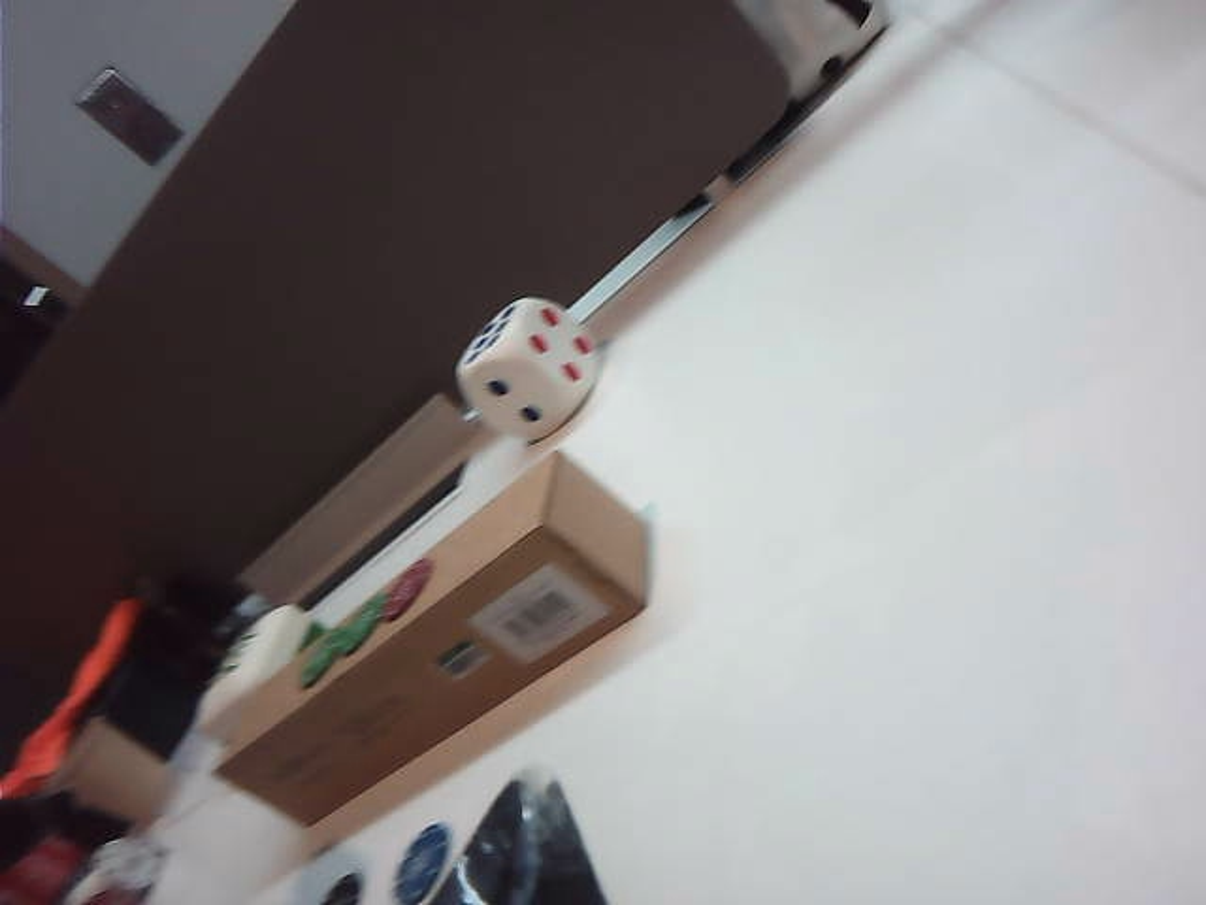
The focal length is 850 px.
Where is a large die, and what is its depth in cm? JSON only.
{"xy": [530, 368], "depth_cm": 63.6}
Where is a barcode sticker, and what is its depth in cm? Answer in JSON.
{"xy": [547, 608], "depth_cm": 41.0}
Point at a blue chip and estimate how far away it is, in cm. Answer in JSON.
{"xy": [421, 868], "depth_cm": 40.4}
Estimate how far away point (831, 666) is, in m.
0.295
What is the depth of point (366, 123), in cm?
70.6
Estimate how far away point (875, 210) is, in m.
0.507
